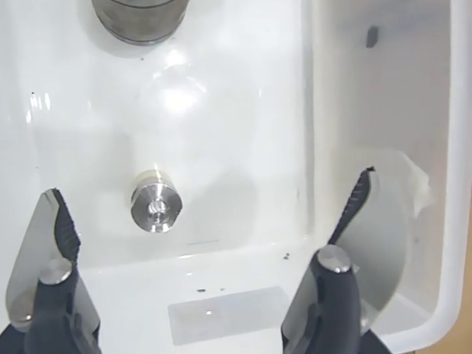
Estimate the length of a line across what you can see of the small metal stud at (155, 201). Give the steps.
Real size: about 2.5 cm
Edges: (132, 193), (181, 210)
Apparent size = sqrt((181 - 132)^2 + (210 - 193)^2) = 52 px
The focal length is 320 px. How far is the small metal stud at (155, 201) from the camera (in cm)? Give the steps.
Distance from the camera = focal length * real size / apparent size = 320 * 2.5 / 52 = 15.4 cm
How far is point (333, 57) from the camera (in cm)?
18.1
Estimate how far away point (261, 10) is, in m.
0.19
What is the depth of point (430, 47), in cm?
11.7
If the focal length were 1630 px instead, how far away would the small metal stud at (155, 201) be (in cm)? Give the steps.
Distance from the camera = focal length * real size / apparent size = 1630 * 2.5 / 52 = 78.4 cm
